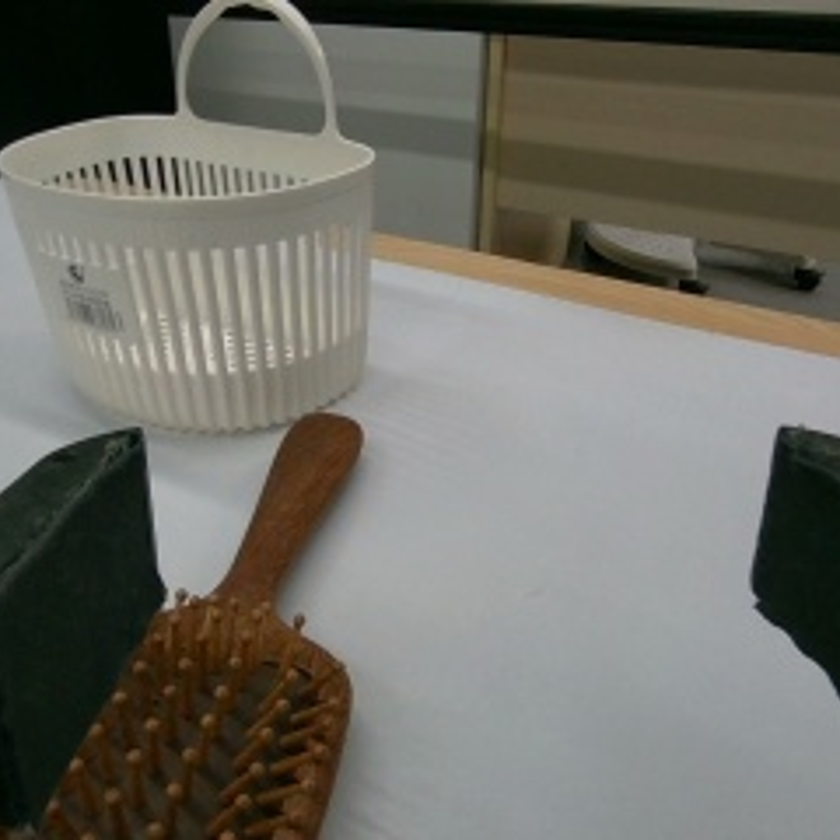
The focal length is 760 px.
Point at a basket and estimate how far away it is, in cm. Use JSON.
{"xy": [194, 218], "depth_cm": 26.2}
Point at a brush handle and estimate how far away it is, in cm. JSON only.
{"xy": [316, 449], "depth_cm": 27.9}
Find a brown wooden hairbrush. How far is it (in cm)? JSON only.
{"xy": [208, 757], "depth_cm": 17.6}
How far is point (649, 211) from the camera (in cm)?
141.3
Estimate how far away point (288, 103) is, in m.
1.647
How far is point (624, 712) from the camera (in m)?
0.204
